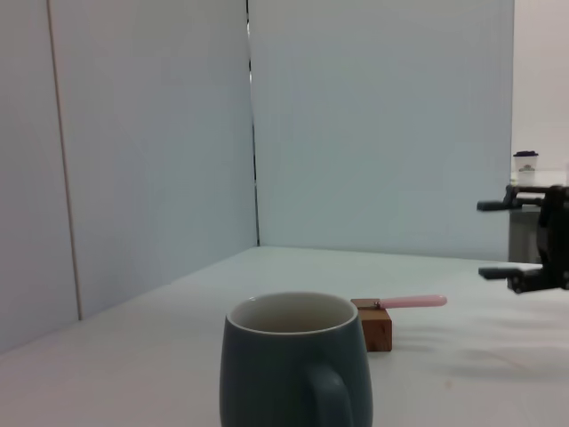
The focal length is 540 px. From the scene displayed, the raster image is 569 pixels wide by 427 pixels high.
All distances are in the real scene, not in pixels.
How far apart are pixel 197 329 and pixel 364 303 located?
173mm

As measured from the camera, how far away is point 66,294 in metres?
0.584

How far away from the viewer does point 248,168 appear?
902 millimetres

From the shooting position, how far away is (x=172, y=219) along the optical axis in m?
0.734

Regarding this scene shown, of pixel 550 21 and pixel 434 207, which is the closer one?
pixel 434 207

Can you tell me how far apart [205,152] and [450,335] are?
0.439 meters

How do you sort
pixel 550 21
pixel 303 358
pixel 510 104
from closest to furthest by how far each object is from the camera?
pixel 303 358
pixel 510 104
pixel 550 21

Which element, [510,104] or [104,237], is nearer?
[104,237]

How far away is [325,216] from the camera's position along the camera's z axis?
0.883 m

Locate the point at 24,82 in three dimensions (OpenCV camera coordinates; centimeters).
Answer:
(-24.4, -12.8, 52.5)

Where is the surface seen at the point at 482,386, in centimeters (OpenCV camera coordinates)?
(15.3, 12.9, 41.1)

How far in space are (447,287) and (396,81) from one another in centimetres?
31.8

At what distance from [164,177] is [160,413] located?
1.243 ft

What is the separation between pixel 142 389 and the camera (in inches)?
17.07

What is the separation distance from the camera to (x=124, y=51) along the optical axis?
641 millimetres

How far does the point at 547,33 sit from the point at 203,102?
1653 millimetres

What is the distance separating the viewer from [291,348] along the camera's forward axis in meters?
0.285

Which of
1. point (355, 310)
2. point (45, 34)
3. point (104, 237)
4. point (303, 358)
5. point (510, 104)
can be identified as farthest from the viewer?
point (510, 104)

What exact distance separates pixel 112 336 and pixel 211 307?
0.390 ft

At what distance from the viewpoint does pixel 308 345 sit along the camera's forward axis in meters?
0.285

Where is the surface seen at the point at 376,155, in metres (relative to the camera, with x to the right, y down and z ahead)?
(0.150, -0.092, 0.829)

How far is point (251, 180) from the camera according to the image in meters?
0.913
